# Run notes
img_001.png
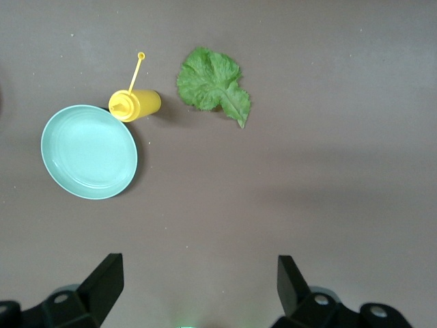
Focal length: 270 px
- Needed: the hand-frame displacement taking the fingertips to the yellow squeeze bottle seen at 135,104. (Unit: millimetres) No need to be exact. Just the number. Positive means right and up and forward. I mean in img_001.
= [-115, 123, 249]
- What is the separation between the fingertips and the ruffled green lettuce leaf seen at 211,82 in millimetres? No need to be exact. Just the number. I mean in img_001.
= 410
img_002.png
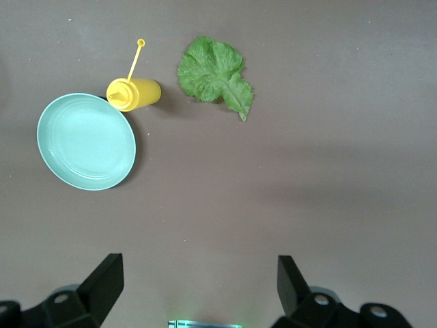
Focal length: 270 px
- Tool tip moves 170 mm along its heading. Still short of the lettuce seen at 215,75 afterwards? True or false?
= True.
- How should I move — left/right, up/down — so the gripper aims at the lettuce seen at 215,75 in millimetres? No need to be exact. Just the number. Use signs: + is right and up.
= [5, 188]
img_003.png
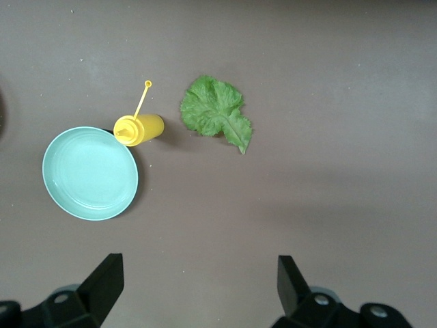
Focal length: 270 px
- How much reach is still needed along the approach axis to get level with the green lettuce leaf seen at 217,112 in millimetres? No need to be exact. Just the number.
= 378
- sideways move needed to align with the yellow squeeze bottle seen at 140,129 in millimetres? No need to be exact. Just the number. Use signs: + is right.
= -111
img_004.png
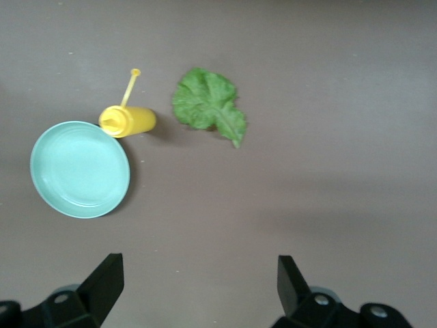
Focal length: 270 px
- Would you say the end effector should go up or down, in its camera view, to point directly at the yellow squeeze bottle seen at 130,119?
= up
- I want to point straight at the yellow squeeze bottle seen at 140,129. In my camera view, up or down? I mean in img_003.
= up
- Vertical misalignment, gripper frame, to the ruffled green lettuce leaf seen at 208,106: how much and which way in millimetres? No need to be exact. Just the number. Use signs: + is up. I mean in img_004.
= 131
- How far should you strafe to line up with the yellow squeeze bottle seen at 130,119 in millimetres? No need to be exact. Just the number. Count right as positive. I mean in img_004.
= -122
